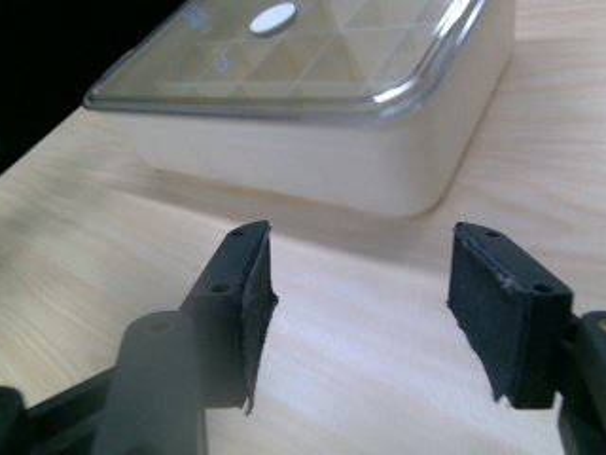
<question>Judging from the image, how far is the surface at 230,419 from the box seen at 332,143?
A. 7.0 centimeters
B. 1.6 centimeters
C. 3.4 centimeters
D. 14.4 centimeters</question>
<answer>D. 14.4 centimeters</answer>
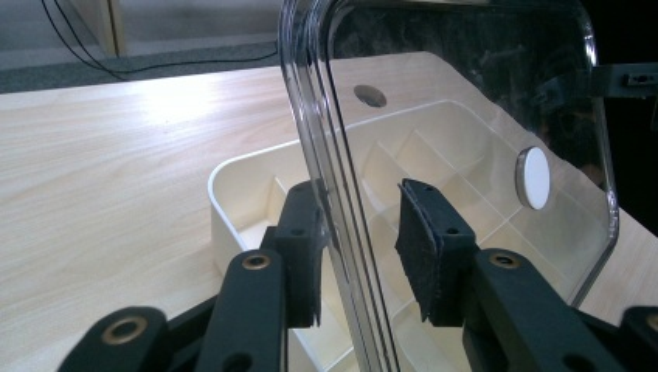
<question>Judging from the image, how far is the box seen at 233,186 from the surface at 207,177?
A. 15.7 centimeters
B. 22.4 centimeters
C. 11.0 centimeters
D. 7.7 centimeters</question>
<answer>D. 7.7 centimeters</answer>
